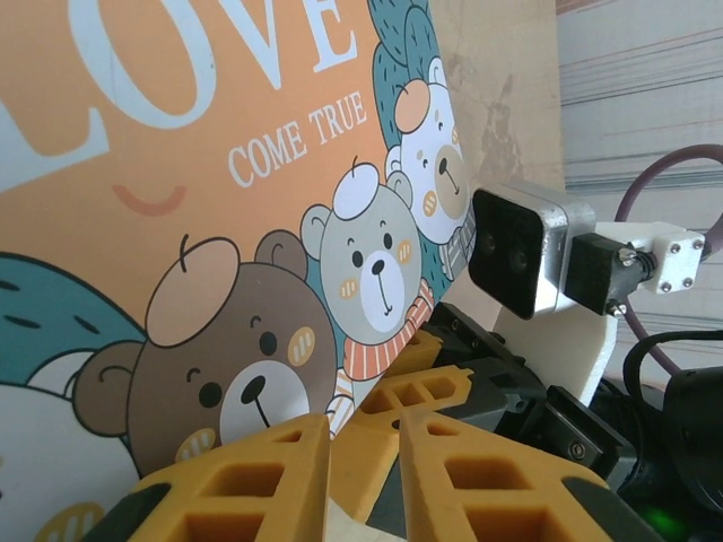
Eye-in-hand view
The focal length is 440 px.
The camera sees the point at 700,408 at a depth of 7 inches.
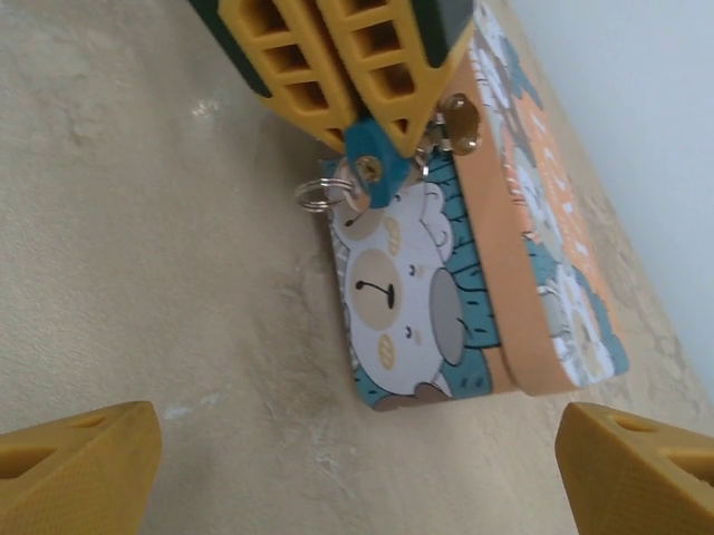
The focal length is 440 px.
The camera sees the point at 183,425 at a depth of 6 inches.
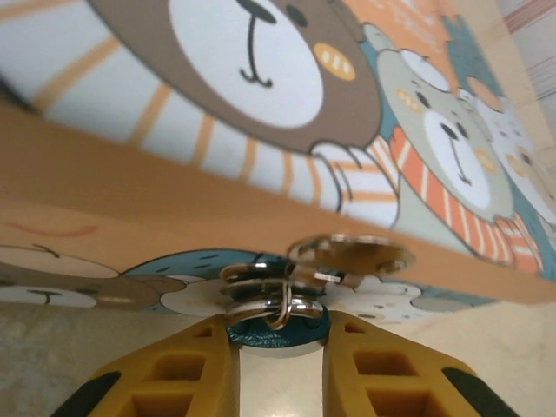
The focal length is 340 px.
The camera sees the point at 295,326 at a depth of 3 inches.
